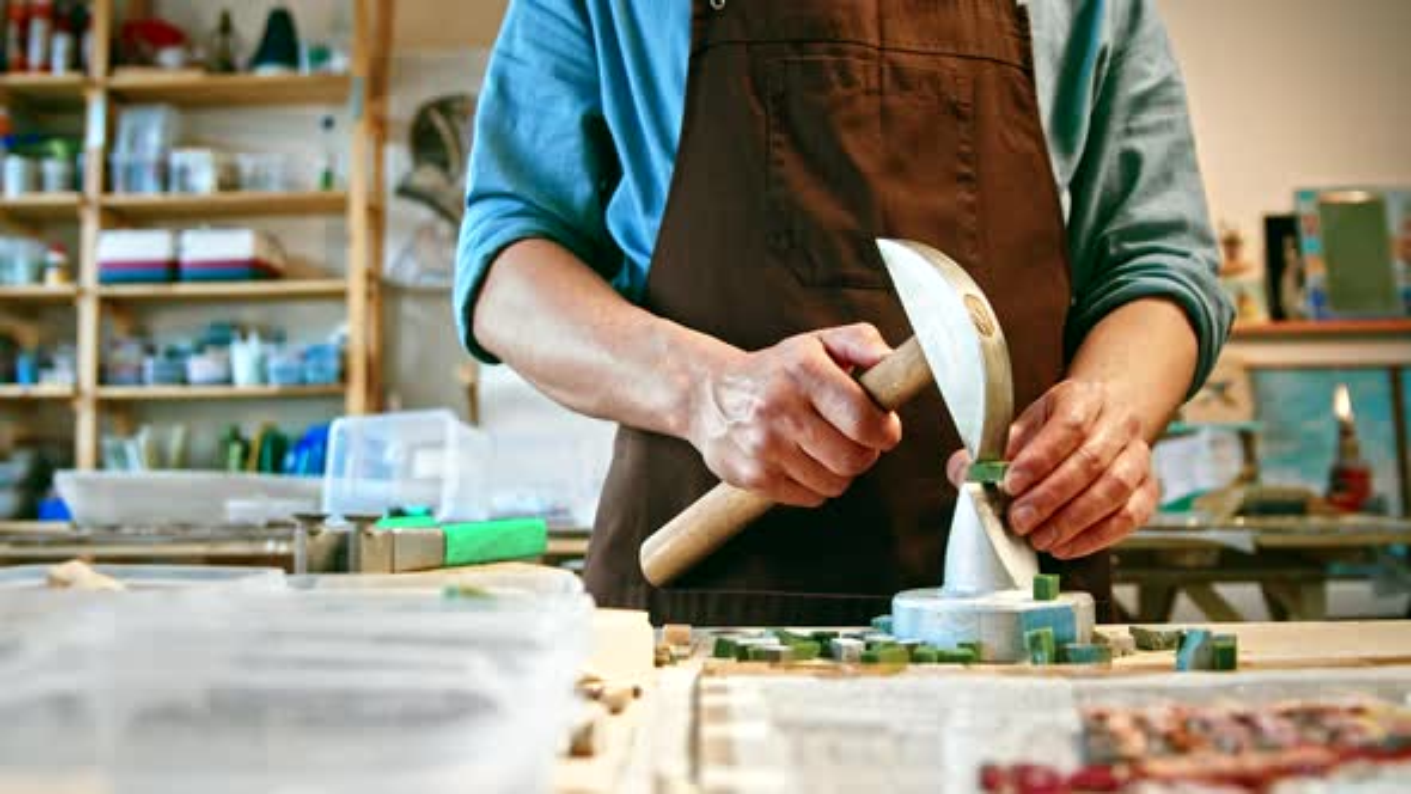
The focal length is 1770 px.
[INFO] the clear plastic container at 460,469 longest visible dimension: 35.7 cm
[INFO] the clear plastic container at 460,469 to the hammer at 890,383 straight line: 126.8 cm
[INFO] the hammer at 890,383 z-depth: 104.2 cm
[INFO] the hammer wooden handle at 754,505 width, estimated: 3.3 cm
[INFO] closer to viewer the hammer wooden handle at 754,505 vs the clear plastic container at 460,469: the hammer wooden handle
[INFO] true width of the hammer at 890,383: 21.2 cm
